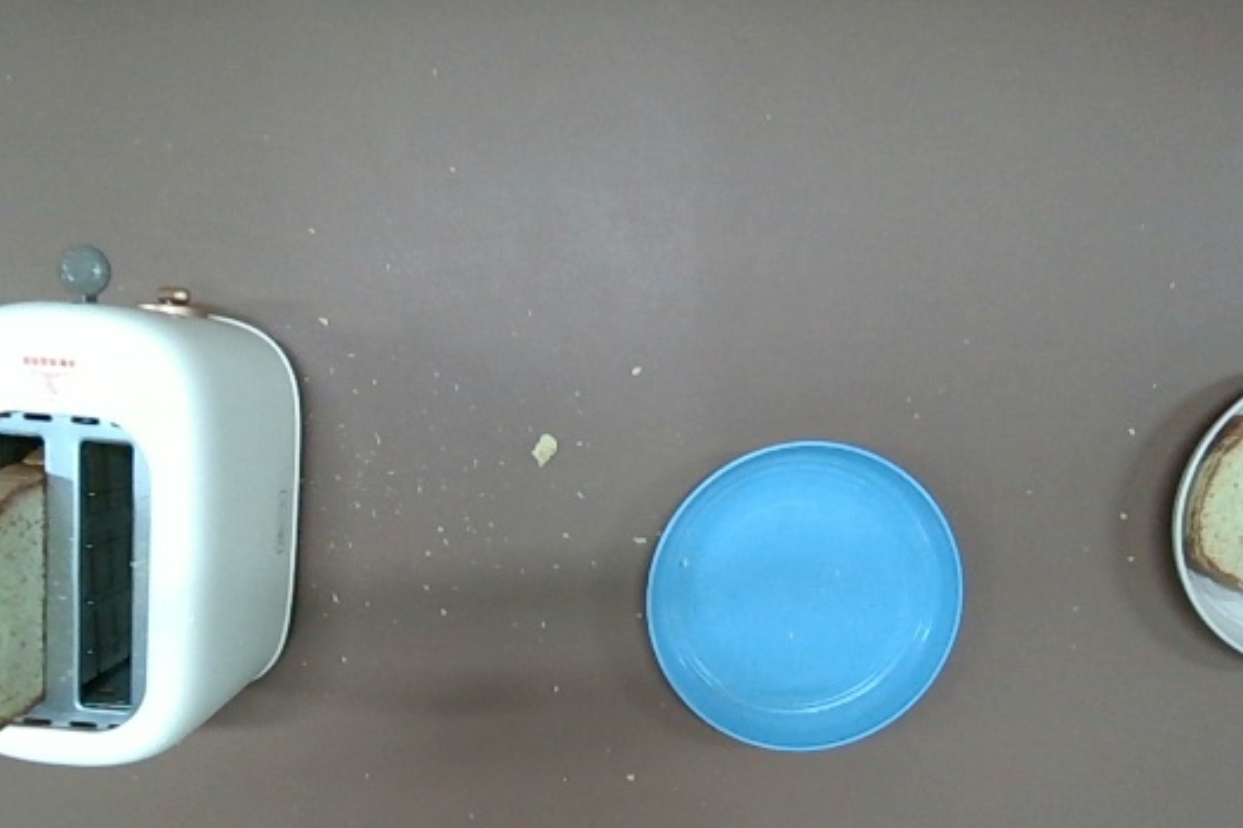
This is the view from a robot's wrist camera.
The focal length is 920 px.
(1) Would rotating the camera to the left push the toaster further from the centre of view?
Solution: no
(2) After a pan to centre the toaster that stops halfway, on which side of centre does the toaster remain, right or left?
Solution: left
